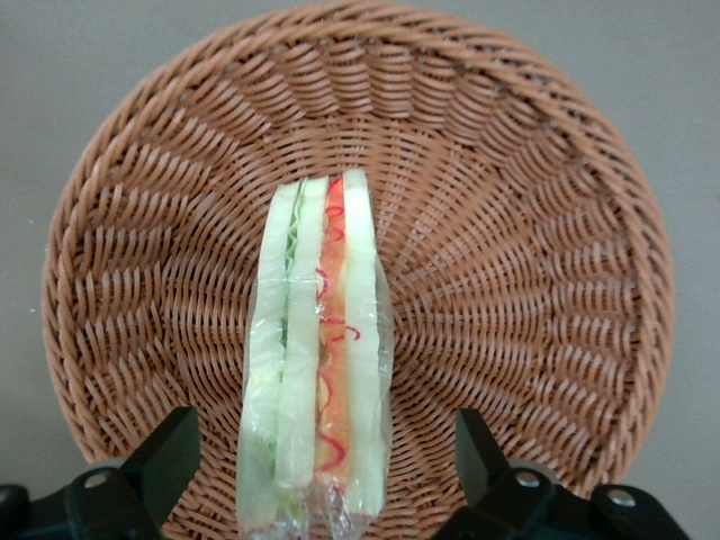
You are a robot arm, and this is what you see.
- Give the depth of the sandwich relative to the camera. Not visible? Then just say absent.
- The camera sees the sandwich at a depth of 6.0 in.
- Can you see the basket?
- yes
- What depth does the camera see the spot at x=18, y=305 at?
- The distance from the camera to the spot at x=18, y=305 is 10.2 in.
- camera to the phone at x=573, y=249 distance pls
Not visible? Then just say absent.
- absent
- The spot at x=242, y=435 closer than 8 in to the lens?
- yes
